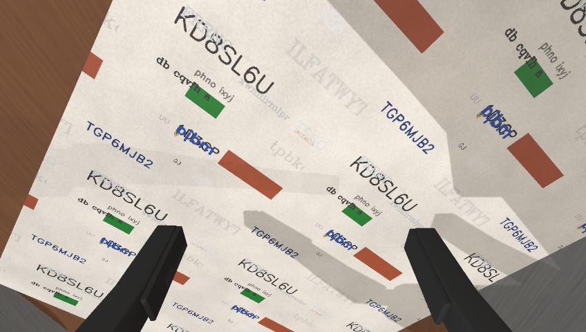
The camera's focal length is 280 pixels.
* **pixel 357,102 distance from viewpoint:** 104 mm
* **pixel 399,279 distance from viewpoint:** 152 mm
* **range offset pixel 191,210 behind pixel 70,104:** 25 mm
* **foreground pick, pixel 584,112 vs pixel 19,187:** pixel 584,112
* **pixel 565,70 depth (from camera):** 96 mm
